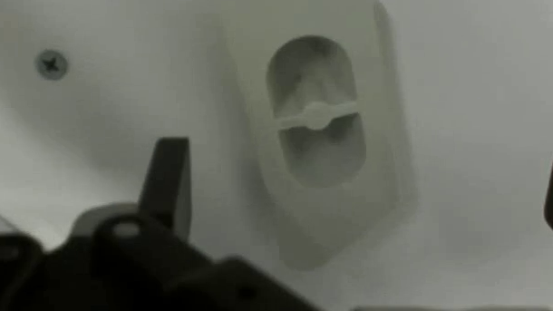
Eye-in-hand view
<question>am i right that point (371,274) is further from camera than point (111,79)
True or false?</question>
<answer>True.</answer>
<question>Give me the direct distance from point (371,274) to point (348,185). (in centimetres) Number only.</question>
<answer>5</answer>
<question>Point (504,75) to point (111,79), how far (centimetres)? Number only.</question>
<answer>11</answer>
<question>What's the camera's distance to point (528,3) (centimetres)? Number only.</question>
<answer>18</answer>
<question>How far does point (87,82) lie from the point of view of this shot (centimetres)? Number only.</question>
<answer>17</answer>
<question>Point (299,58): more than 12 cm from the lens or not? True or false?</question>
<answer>True.</answer>
